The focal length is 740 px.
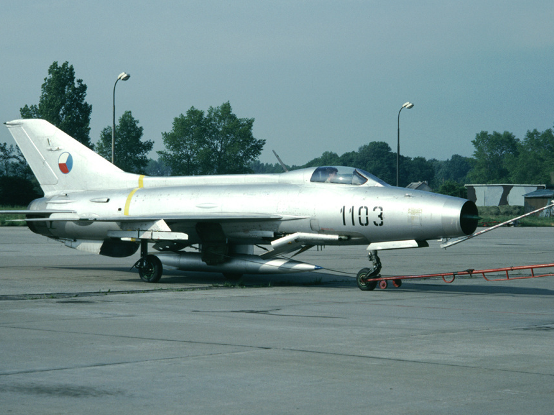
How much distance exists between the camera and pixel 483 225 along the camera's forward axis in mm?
55001

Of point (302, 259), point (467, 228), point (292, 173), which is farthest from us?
point (302, 259)

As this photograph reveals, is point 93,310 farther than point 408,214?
No

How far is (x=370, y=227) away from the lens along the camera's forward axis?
14.7m

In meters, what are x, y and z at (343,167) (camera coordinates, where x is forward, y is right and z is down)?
(15.91, 1.41, -0.85)

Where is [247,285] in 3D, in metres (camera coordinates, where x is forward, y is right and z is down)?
(16.26, -0.64, 1.70)

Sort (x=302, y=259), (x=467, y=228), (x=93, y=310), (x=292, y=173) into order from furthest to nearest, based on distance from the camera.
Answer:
(x=302, y=259)
(x=292, y=173)
(x=467, y=228)
(x=93, y=310)

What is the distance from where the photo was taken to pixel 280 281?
17.1 meters

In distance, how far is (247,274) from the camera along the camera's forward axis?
16.9 meters

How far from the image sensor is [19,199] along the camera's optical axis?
231ft

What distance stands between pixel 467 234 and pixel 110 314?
677 cm

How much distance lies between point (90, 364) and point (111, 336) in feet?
5.79

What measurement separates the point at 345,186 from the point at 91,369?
30.0 ft

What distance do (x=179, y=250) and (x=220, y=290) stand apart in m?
3.61

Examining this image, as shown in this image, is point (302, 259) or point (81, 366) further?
point (302, 259)

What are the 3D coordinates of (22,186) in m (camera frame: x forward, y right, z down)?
(72.10, -24.86, -2.03)

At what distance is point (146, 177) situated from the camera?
18889 millimetres

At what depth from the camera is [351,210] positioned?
48.8ft

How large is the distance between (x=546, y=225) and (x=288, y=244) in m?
50.9

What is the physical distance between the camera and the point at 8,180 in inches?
2860

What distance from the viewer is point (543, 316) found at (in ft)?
37.8

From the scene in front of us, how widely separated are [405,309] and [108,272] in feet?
30.4

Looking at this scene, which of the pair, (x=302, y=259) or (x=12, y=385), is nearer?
(x=12, y=385)
